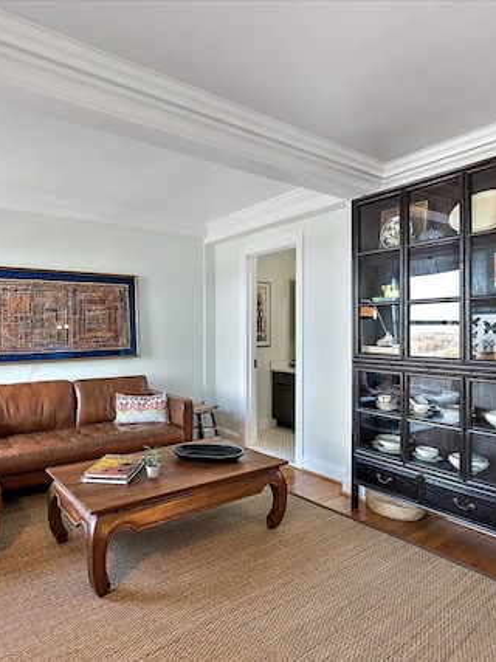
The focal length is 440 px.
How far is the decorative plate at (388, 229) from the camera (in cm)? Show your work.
Edges: (391, 216), (391, 248)
True span ≈ 22.3 cm
Span in the image = 248 - 216 = 32 px
Distance from the camera = focal length · true span / span in the image = 440 · 22.3 / 32 = 306.6 cm
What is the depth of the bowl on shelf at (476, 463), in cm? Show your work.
Edges: (447, 456), (487, 468)
True span ≈ 25.0 cm
Span in the image = √((487 - 447)² + (468 - 456)²) = 42 px
Distance from the camera = focal length · true span / span in the image = 440 · 25.0 / 42 = 261.9 cm
